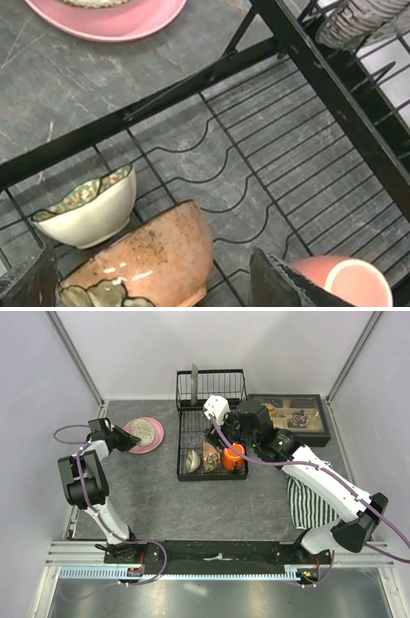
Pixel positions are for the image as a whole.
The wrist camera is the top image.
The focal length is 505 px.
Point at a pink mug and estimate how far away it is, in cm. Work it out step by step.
Location: (344, 282)
Edges: (309, 257), (392, 300)
Apparent size = √((392 − 309)² + (300 − 257)²) = 93 px
Physical size ≈ 6.9 cm
Distance = focal length × physical size / apparent size = 505 × 6.9 / 93 = 37.5 cm
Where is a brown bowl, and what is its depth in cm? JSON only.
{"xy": [135, 269], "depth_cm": 33.5}
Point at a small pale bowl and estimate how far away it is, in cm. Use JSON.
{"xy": [91, 211], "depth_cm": 39.1}
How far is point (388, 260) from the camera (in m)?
0.536
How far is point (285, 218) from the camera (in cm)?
50.2
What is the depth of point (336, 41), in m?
0.309
